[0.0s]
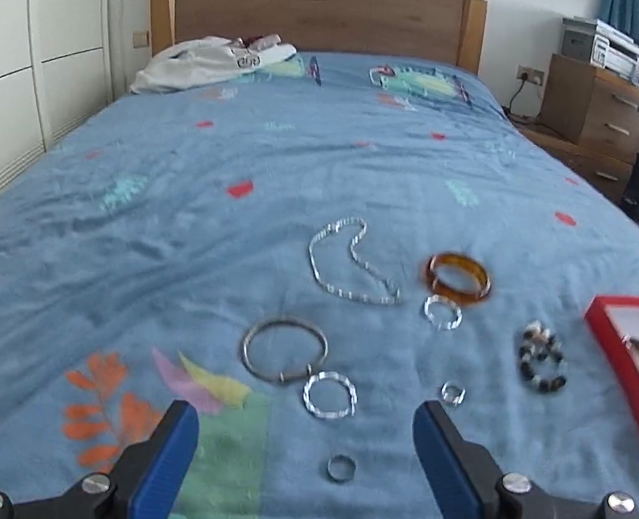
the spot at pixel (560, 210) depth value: 0.617 m.
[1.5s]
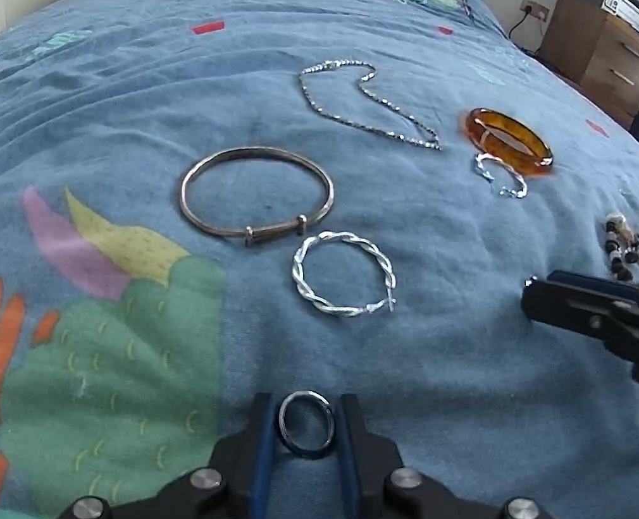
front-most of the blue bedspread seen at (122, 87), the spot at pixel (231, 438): The spot at pixel (231, 438).
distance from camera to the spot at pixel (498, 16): 1.499 m.
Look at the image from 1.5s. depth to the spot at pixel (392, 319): 0.138 m.
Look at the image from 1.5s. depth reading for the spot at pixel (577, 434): 0.116 m.
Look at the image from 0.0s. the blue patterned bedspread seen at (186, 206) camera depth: 0.489 m.
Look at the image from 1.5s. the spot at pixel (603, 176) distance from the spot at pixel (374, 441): 0.341 m.
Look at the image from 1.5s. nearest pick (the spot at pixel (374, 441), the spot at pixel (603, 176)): The spot at pixel (374, 441).
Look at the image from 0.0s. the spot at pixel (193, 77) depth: 1.225 m.
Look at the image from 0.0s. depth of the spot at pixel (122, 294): 0.350 m.
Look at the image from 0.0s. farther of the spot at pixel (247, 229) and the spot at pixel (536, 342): The spot at pixel (247, 229).
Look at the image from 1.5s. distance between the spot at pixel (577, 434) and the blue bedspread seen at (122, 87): 0.319 m.
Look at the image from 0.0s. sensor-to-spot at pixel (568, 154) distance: 1.561 m.
